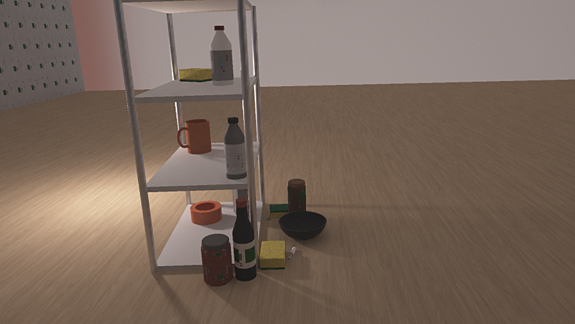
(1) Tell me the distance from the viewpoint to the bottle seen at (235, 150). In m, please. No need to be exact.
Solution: 1.17 m
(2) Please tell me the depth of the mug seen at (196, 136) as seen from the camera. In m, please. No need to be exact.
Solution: 1.45 m
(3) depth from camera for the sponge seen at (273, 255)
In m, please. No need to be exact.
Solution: 1.23 m
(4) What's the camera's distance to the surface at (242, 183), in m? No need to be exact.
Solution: 1.16 m
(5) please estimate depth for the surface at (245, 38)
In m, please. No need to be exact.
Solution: 1.04 m
